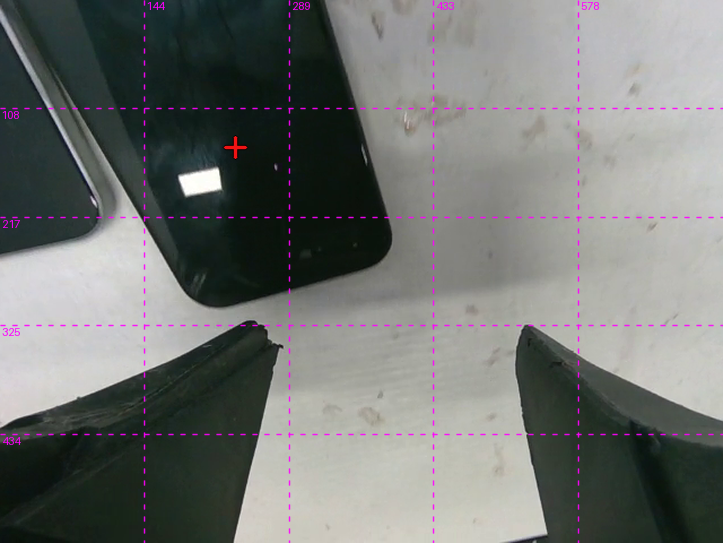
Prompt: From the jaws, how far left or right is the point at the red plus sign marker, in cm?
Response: Left by 4.5 cm.

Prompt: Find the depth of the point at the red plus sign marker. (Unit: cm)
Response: 14.2 cm.

